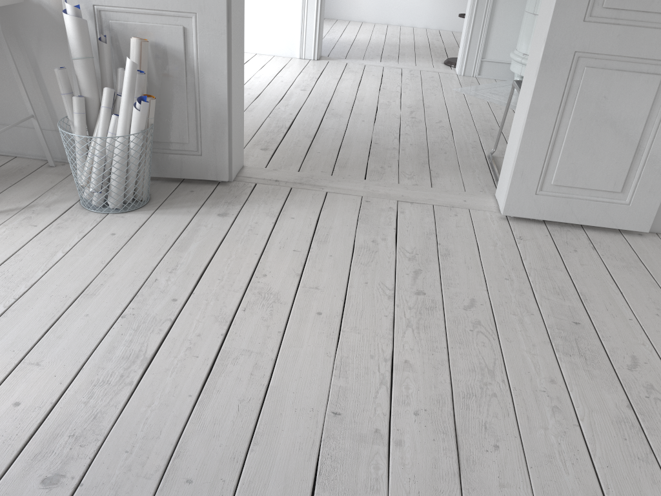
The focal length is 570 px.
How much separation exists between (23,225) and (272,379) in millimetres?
1321

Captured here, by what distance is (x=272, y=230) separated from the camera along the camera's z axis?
2419 mm

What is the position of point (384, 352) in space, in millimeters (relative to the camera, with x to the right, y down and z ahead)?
(166, 330, 1768)

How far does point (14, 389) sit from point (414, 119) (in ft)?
10.3

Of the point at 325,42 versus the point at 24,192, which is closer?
the point at 24,192

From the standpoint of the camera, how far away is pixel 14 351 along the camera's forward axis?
1.64 meters

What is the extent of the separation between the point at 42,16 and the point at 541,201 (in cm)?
238

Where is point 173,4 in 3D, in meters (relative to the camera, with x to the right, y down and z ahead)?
(-0.65, -1.00, 2.36)

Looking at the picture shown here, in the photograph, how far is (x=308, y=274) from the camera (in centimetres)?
213

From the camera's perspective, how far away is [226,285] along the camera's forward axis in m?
2.02

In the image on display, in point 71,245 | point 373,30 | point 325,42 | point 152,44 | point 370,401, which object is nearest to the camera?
point 370,401

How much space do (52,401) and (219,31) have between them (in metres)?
1.62

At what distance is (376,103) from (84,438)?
340 centimetres

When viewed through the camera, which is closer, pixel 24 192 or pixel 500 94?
pixel 24 192

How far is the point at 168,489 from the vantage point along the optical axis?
4.25ft

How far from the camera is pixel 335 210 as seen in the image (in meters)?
2.62

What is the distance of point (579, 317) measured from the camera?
202 centimetres

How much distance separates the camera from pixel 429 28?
7.79 m

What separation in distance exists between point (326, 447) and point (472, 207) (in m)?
1.65

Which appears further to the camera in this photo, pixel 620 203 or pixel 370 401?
pixel 620 203

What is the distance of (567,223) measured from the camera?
270 cm

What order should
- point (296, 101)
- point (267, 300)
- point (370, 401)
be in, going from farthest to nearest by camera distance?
point (296, 101) > point (267, 300) > point (370, 401)

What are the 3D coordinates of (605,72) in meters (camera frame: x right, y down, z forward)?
(1.11, -0.70, 2.31)
